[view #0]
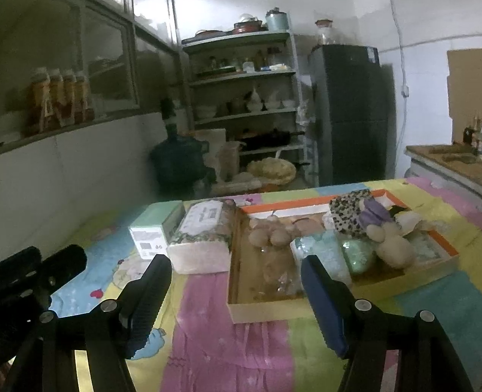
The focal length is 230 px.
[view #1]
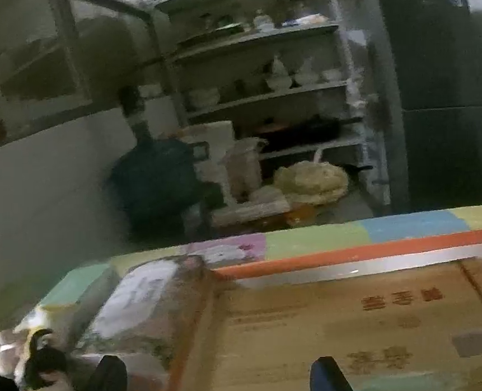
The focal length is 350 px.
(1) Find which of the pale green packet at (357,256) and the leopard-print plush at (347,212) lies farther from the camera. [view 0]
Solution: The leopard-print plush
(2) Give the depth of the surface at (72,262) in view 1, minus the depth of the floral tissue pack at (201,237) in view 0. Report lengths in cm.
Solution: 47.4 cm
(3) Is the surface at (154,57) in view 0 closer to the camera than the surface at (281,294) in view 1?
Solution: No
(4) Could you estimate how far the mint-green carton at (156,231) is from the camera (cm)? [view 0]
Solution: Around 33.2 cm
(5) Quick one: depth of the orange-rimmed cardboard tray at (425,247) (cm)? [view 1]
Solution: Around 29.8 cm
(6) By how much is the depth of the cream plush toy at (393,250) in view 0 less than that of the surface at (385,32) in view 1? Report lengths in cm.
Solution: 134.2 cm
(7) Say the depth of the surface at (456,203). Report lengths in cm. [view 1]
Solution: Around 180.1 cm
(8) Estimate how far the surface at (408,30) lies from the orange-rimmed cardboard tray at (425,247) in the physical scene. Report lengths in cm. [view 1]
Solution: Around 167.0 cm
